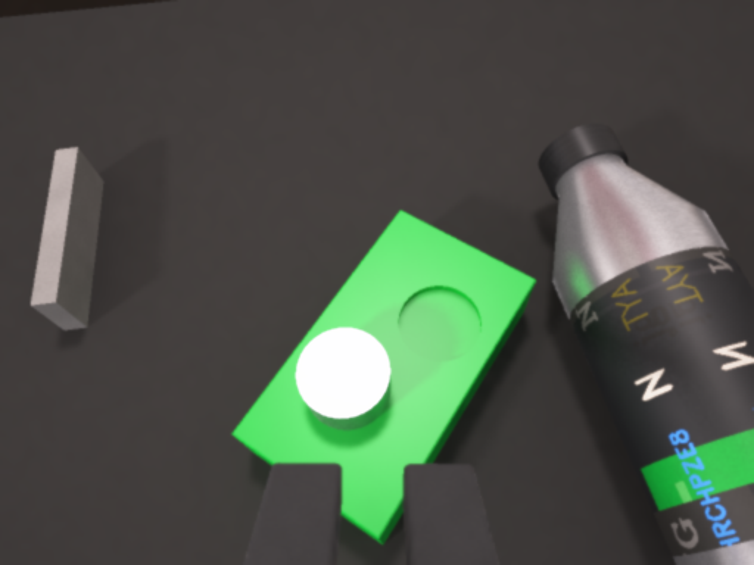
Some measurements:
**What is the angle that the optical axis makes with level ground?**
63 deg

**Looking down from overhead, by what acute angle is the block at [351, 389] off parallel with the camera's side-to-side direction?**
56 deg

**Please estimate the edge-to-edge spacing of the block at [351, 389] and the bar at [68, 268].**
3.4 inches

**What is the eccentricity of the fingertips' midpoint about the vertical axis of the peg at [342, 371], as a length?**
1.7 inches

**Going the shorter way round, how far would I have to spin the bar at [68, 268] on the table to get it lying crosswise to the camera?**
83 deg

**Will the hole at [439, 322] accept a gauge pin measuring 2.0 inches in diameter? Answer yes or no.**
No

